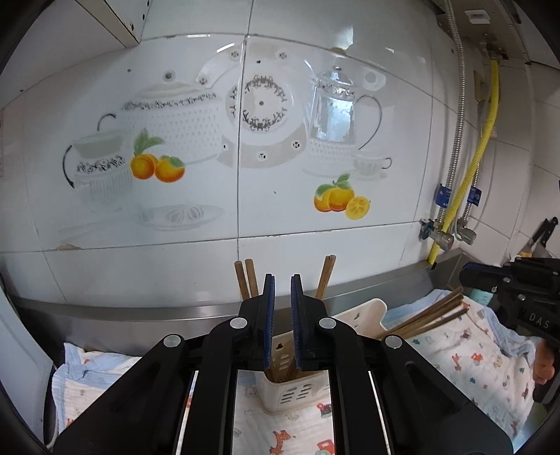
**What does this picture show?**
A black gripper reaches over a patterned cloth toward a cream container with brown sticks in it, in front of a glossy tiled wall with a yellow hose hanging on the right.

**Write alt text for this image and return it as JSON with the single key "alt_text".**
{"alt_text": "Black robot gripper in front of a cream caddy holding brown sticks, on a patterned cloth by a decorated tile wall"}

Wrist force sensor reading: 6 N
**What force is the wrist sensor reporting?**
6 N

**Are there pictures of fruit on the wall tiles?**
Yes, the wall tiles are decorated with pictures of fruit.

**how much behind the spot at pixel (152, 96) is the spot at pixel (277, 209)**
Around 10.4 centimetres, I think.

